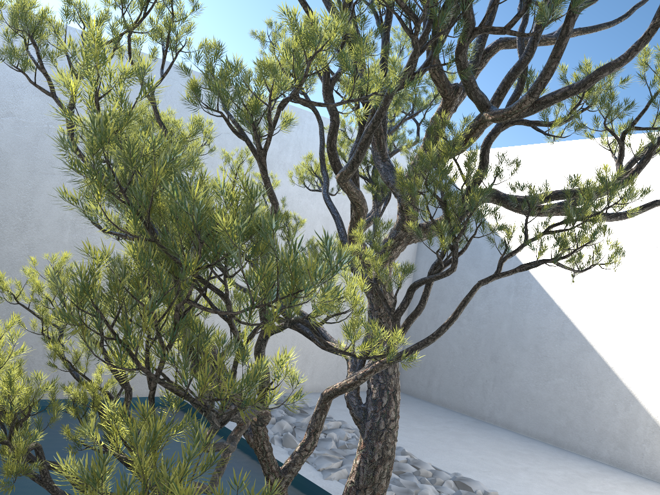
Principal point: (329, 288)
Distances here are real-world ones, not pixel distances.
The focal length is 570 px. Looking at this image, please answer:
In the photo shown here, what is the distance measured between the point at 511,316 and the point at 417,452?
6.28 ft

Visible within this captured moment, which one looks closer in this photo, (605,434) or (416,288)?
(416,288)

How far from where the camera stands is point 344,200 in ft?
19.2

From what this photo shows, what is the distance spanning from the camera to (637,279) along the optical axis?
465 centimetres

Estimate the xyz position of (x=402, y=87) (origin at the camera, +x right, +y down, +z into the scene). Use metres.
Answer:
(0.20, -0.55, 1.56)

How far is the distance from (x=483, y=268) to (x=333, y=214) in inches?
143

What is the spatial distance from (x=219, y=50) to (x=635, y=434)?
177 inches

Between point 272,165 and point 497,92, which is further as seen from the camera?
point 272,165

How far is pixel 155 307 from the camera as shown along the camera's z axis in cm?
77

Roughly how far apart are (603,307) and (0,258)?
474cm

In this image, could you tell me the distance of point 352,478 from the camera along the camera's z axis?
2.29 metres

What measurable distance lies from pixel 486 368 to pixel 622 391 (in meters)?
1.32

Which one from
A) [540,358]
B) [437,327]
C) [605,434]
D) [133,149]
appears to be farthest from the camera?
[437,327]

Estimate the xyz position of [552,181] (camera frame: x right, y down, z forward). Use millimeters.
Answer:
(2077, -1005, 5331)

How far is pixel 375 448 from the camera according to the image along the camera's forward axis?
2.26 meters

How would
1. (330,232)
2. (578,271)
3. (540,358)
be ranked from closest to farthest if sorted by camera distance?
1. (578,271)
2. (540,358)
3. (330,232)

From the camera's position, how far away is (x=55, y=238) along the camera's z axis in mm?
4226

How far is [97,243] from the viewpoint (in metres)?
4.41

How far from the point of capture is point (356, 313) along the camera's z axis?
52.5 inches

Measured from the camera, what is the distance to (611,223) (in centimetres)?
486

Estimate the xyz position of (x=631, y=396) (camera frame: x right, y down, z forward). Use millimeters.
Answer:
(2436, 872, 4608)

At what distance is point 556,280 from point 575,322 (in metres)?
0.43

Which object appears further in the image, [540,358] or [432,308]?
[432,308]
